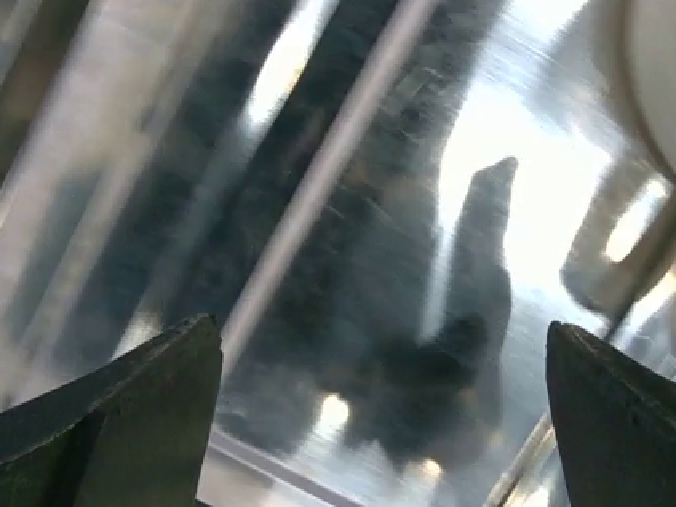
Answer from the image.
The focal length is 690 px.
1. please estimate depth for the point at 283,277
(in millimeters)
180 millimeters
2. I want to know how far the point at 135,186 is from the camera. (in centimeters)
17.8 centimeters
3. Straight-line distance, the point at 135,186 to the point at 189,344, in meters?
0.063 meters
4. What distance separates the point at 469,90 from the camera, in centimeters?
16.9 centimeters
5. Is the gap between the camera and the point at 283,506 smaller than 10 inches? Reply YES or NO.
YES
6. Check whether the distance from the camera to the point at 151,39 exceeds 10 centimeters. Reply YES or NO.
YES
